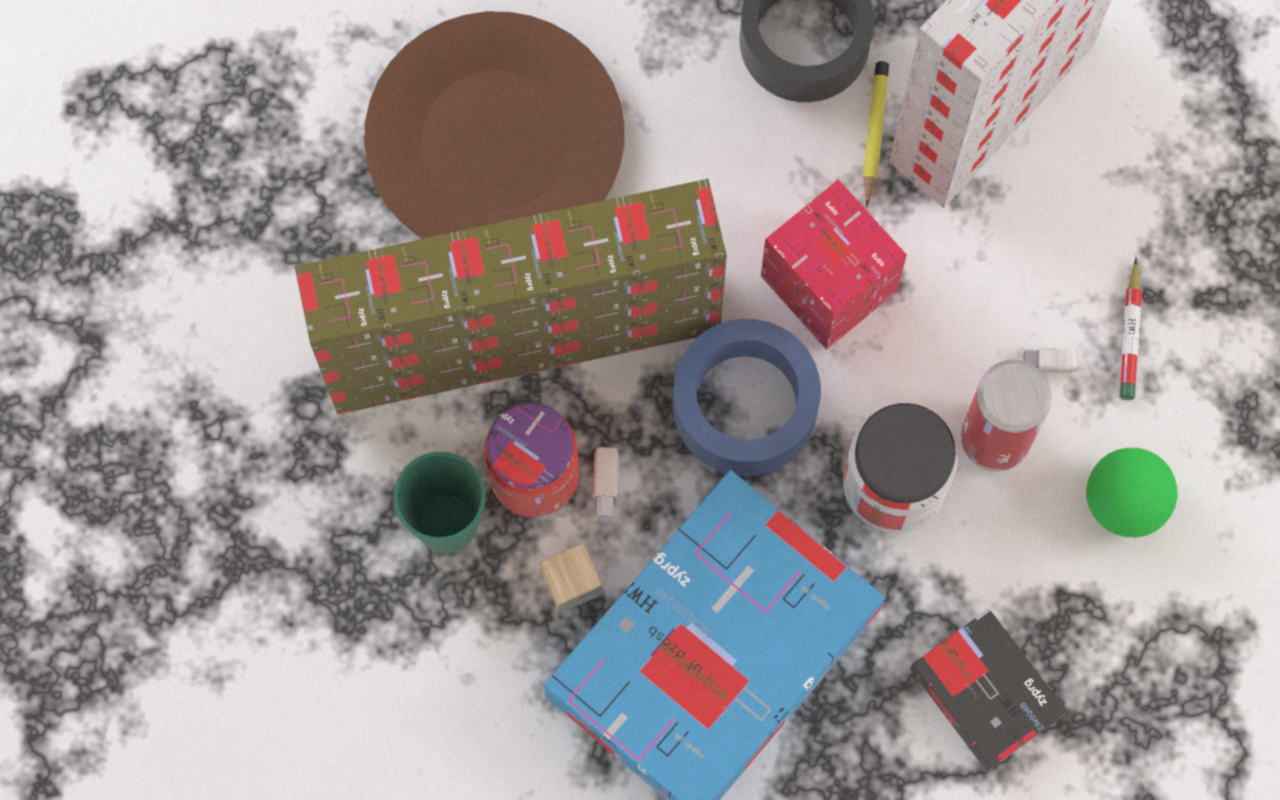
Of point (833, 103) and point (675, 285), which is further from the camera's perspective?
point (833, 103)

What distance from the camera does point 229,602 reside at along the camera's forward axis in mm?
2412

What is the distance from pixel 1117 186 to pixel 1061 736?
16.76 inches

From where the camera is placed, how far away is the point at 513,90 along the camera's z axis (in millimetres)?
2505

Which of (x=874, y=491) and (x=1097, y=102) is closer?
(x=874, y=491)

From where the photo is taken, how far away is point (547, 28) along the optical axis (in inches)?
98.49

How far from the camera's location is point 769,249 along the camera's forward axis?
2388 millimetres

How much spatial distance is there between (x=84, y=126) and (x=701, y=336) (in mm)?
508

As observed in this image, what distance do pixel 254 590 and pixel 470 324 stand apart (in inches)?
11.22

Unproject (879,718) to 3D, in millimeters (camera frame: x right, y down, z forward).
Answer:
(176, 233, 2390)

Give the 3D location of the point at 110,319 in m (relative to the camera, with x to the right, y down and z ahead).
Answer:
(-0.400, -0.061, 2.465)

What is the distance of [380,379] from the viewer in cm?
237.7

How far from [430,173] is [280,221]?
0.120 meters

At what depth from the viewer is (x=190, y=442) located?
96.14 inches

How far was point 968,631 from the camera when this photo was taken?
7.809ft

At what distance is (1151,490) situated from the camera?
2.365 meters

